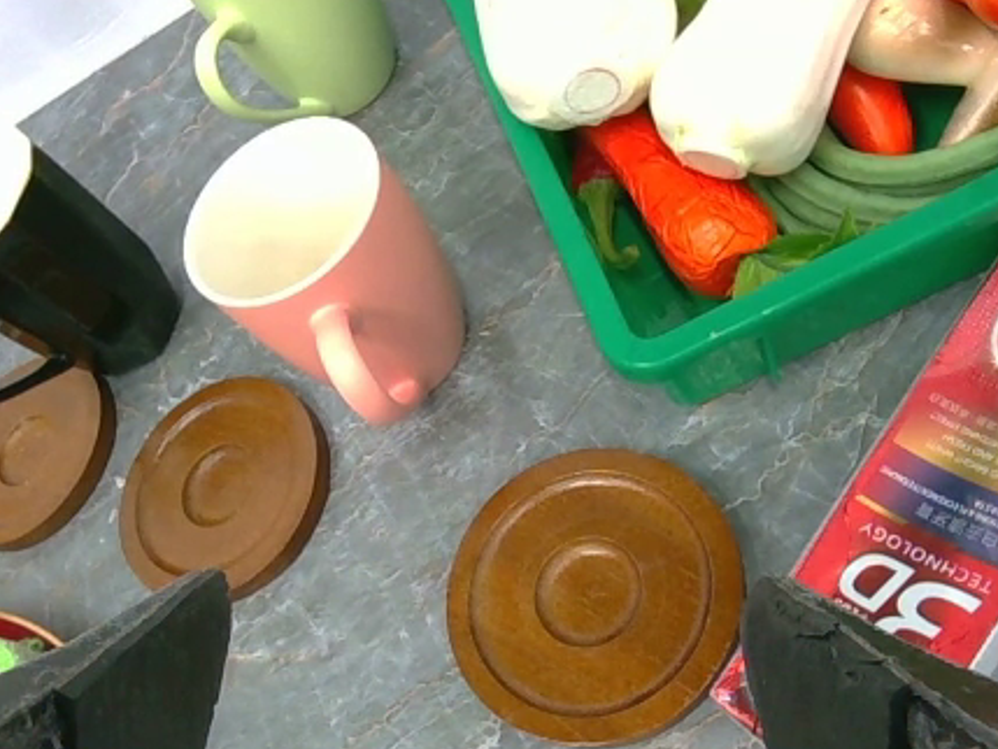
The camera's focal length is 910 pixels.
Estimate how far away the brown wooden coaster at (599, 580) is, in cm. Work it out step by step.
Physical size: about 10.6 cm
Edges: (566, 743), (623, 453)
Apparent size = sqrt((623 - 566)^2 + (743 - 453)^2) = 296 px
Distance = focal length * physical size / apparent size = 910 * 10.6 / 296 = 32.6 cm
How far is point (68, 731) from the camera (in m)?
0.094
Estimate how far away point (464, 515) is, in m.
0.370
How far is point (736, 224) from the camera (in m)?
0.327
